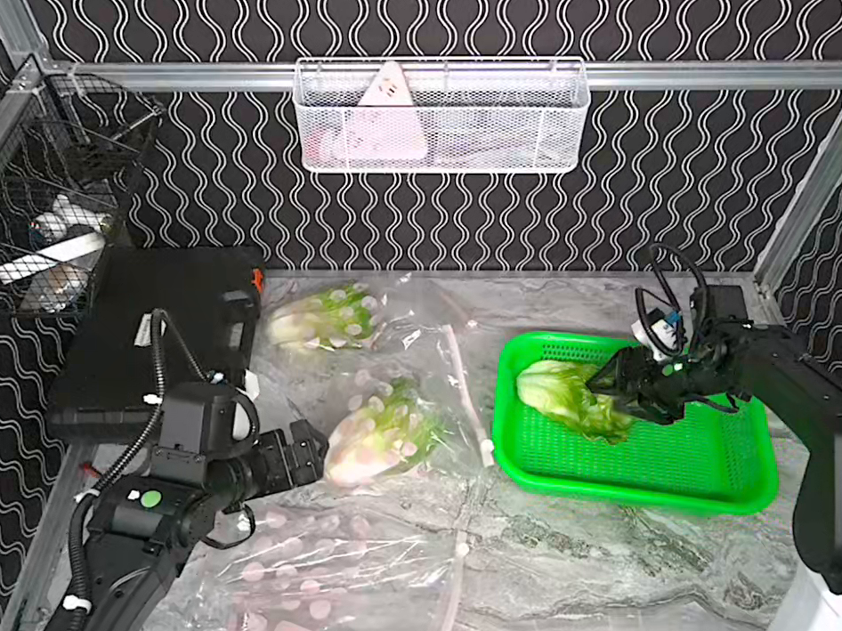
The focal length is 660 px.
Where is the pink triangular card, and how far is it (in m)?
(369, 135), 0.893 m
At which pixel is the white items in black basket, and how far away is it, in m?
(59, 262), 0.737 m
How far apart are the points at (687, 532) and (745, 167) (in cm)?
60.1
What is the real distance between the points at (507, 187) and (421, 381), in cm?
41.2
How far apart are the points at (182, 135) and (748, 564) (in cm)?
104.4
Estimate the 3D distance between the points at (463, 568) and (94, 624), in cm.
51.1
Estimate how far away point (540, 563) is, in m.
0.90
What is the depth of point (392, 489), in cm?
96.4
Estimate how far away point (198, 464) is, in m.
0.58
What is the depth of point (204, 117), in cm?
103.7
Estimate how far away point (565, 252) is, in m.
1.24
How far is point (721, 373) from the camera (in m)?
0.74
